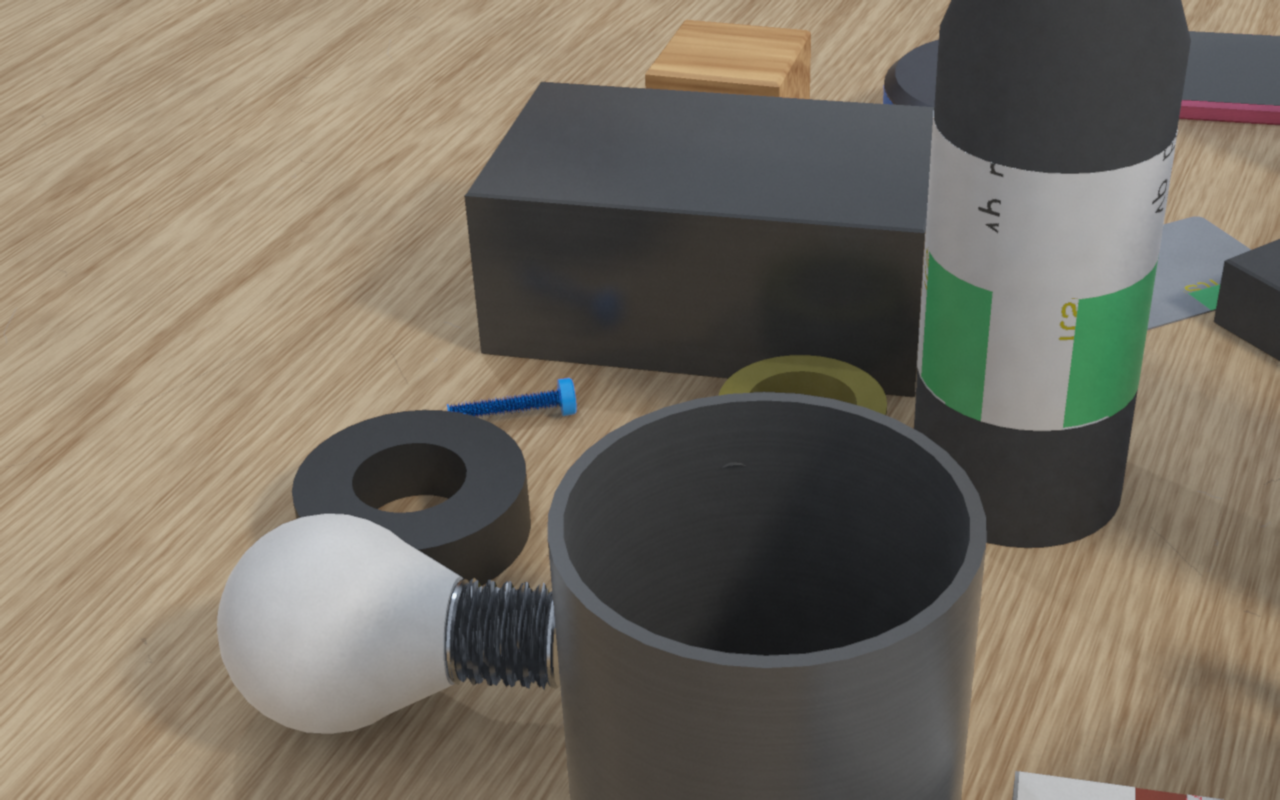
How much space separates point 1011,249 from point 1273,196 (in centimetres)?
25.4

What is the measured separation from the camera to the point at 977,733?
16.59 inches

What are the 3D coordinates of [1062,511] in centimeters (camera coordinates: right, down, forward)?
(11.5, 3.0, 47.1)

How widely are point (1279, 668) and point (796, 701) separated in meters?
0.191

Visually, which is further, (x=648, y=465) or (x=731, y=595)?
(x=731, y=595)

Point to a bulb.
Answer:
[370,626]

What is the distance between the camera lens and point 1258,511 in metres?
0.487

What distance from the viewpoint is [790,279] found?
1.720 feet

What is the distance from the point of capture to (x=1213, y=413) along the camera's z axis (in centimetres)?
52.6

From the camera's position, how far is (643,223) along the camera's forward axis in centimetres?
52.5

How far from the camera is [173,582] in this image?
479mm

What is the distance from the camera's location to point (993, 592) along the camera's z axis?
463 millimetres

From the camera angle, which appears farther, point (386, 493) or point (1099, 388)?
point (386, 493)

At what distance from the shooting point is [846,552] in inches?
14.86

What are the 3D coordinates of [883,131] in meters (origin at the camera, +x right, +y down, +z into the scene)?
(0.078, -0.086, 0.558)

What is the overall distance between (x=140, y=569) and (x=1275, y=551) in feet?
1.026

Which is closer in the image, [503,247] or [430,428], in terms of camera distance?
[430,428]

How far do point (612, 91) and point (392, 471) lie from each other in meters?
0.167
